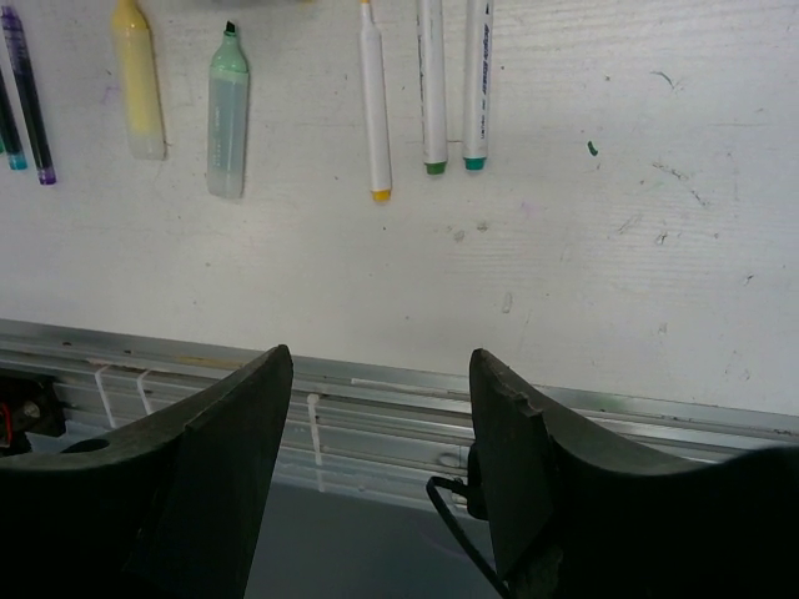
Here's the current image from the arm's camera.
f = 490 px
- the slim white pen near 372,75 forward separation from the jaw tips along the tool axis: 196 mm
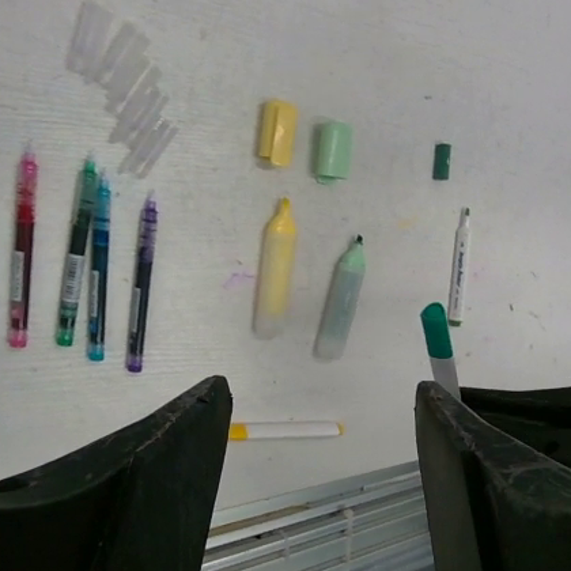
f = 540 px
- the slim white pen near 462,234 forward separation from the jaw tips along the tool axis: 307 mm
